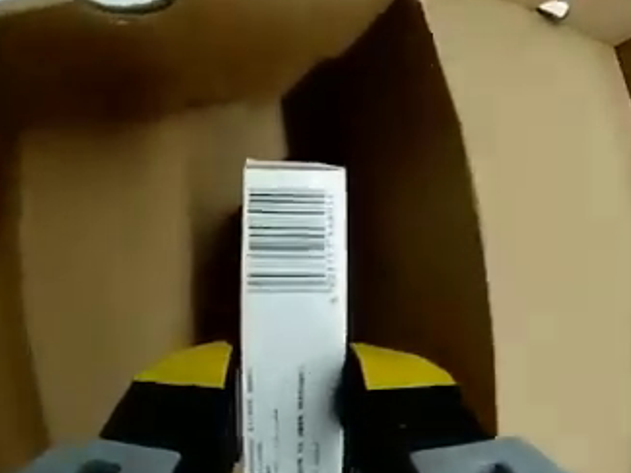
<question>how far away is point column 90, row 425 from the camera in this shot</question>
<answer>about 14.8 cm</answer>
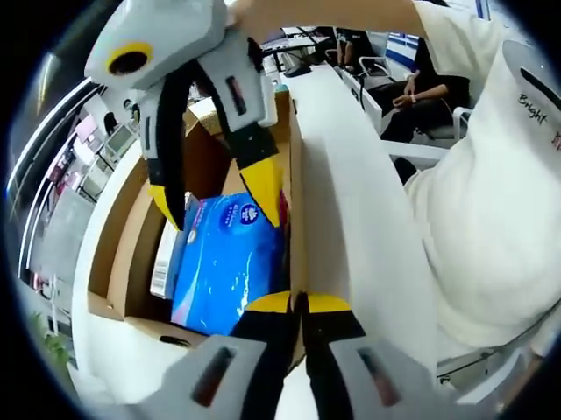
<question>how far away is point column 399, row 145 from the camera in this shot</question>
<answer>about 34.6 cm</answer>
